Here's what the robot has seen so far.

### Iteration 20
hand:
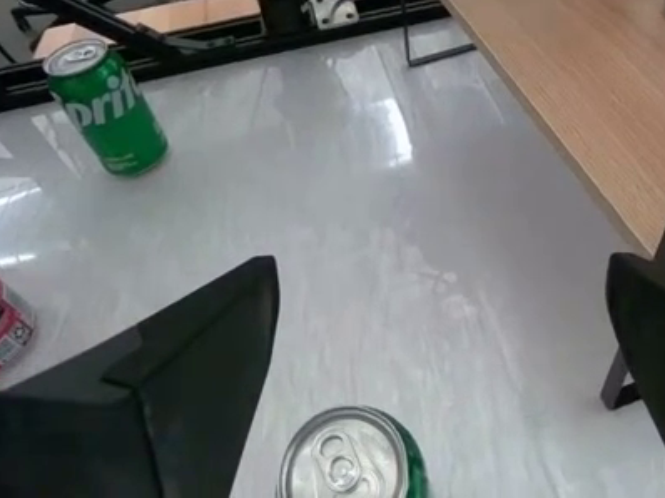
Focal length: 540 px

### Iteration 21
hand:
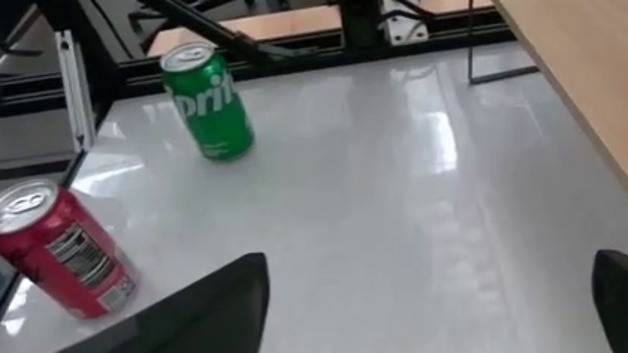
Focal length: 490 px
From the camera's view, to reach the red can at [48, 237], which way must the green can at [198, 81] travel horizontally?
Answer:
left
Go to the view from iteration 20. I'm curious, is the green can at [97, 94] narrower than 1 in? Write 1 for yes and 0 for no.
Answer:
0
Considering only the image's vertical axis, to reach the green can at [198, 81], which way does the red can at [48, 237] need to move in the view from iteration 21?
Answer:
up
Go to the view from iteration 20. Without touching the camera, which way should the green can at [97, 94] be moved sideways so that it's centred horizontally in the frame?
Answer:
right
